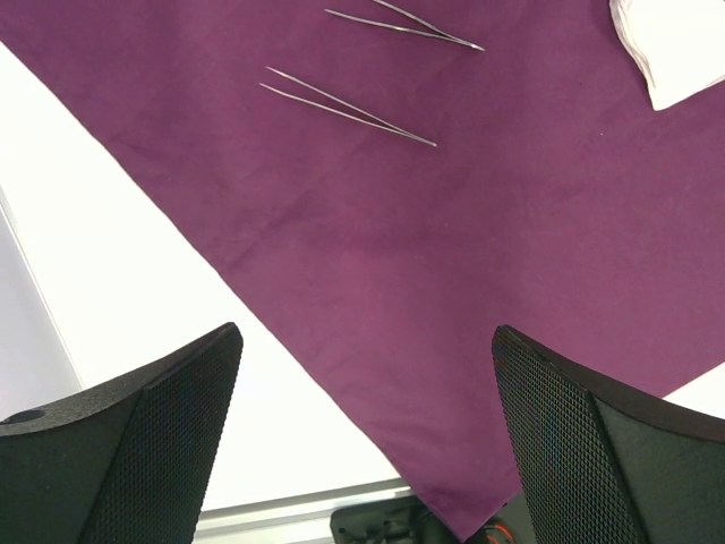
the tweezers seen at (383, 125) lateral offset from jaws (inches; use signs: + is left):
-0.4
the purple cloth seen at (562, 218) lateral position vs fingertips (inches; use signs: + is left):
-5.3
the purple cloth camera range (inches):
12.1
